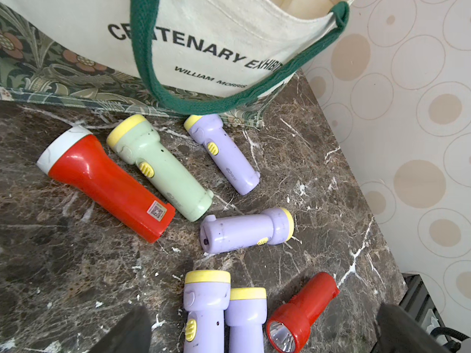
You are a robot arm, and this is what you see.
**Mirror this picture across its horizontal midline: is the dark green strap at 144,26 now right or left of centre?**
Left.

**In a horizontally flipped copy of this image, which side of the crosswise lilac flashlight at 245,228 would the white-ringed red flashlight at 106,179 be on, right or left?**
Right.

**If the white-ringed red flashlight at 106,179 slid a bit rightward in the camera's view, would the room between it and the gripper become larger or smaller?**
Smaller.

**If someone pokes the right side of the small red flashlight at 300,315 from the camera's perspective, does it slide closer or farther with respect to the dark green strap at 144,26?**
Closer.

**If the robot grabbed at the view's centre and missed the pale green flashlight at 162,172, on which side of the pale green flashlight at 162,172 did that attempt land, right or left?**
Right.

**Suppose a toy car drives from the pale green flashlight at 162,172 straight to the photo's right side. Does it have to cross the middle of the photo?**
Yes.

